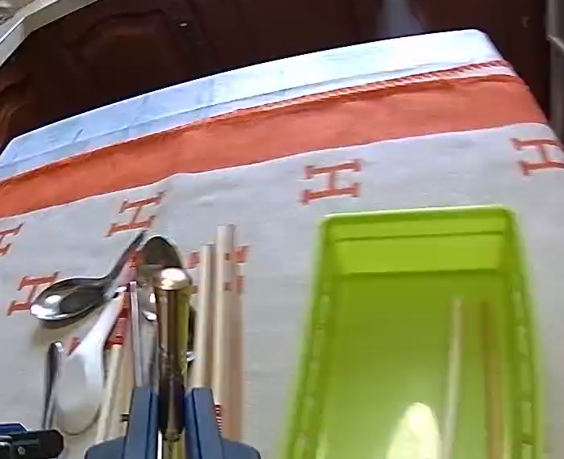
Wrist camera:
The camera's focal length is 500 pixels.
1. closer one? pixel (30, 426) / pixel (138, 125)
pixel (30, 426)
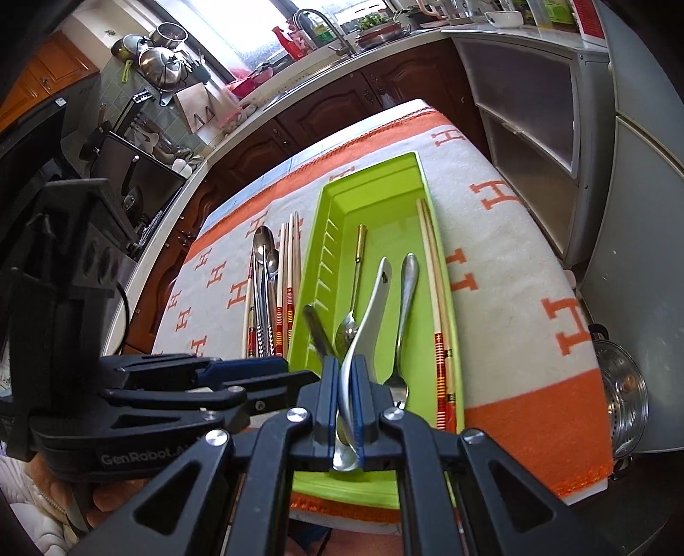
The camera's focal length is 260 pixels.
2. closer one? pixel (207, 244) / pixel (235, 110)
pixel (207, 244)
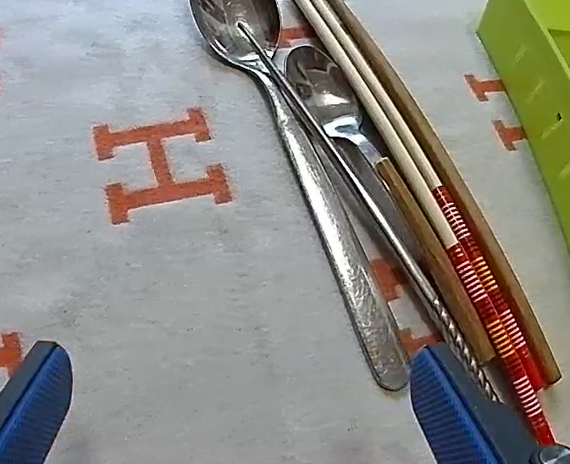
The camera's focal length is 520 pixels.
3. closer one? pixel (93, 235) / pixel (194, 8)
pixel (93, 235)
